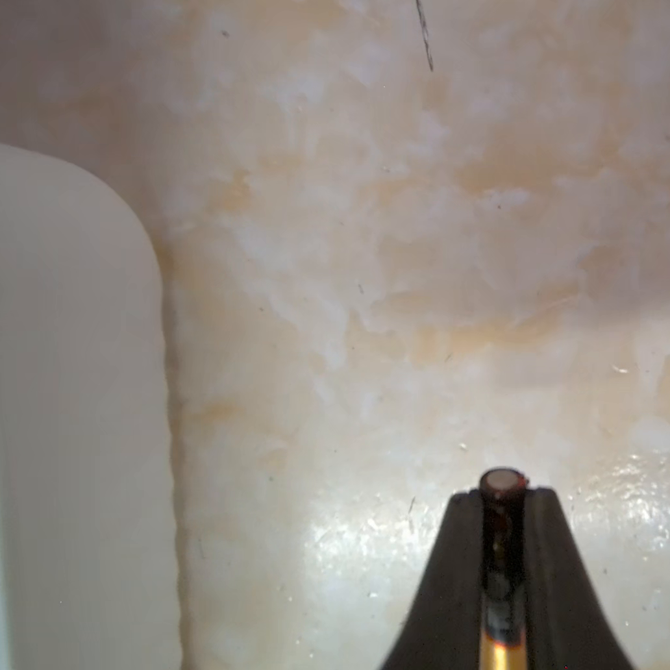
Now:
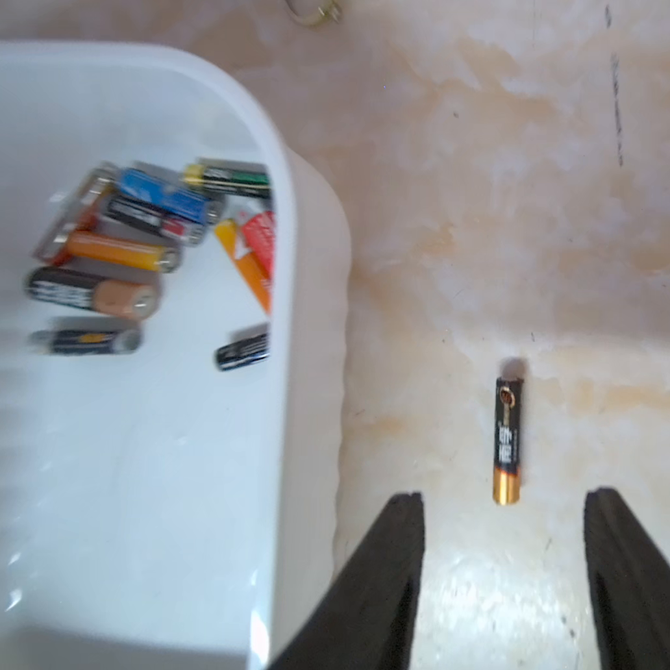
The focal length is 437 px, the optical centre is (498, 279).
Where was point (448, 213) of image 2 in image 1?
[239, 159]
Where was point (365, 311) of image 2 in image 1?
[165, 290]
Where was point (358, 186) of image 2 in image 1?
[126, 141]
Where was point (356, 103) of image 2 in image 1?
[101, 36]
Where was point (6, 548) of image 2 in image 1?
out of view
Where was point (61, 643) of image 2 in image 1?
out of view
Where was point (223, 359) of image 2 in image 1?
hidden
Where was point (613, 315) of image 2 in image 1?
[445, 249]
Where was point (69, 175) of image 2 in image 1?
out of view
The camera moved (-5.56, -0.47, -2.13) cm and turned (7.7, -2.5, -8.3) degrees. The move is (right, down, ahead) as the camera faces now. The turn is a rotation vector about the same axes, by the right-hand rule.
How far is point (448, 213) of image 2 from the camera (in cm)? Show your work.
Match in image 1: (239, 159)
Lens distortion: small, but non-square pixels can throw off triangulation
Depth: about 17.6 cm
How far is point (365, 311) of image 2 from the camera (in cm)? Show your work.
Match in image 1: (165, 290)
Lens distortion: small
With the camera's turn undone = (165, 290) rotated by (-7.7, 2.5, 8.3) degrees = (190, 302)
Parallax in x = 190 - 365 = -175 px
Pixels from centre = 190 - 498 = -308 px
Depth = (focal length * move right - pixels from centre * move ahead) / parallax = (437 * (-5.56) - (-308) * (-2.13)) / (-175) = (-2429.72 - 656.04) / (-175) = -3085.76 / (-175) = 17.6 cm
